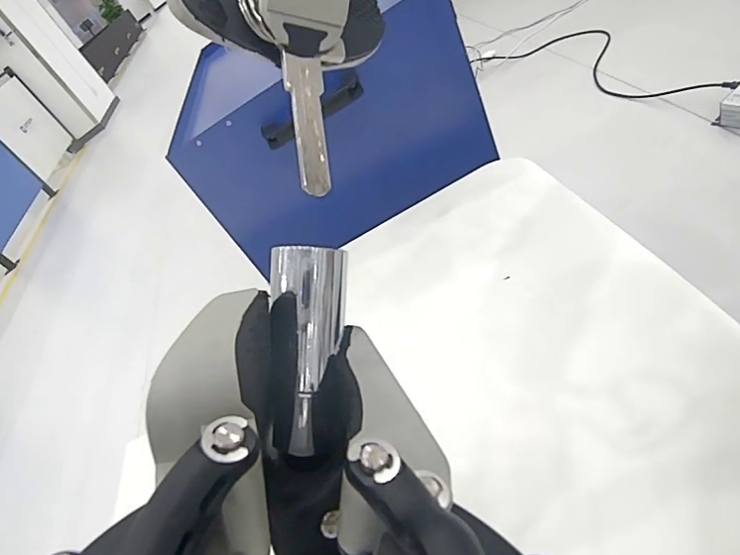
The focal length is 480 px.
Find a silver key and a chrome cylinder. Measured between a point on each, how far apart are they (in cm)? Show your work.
Silver key: pixel (304, 73), depth ~ 12.2 cm
Chrome cylinder: pixel (308, 277), depth ~ 11.9 cm
Offset across the image ~ 5.4 cm
Depth offset = 12.2 - 11.9 = 0.3 cm
Straight-line distance = sqrt(offset across the image**2 + depth offset**2) = sqrt(5.4**2 + 0.3**2) = 5.4 cm
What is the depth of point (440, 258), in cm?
56.3
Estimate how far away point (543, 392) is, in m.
0.395
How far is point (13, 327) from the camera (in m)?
3.149
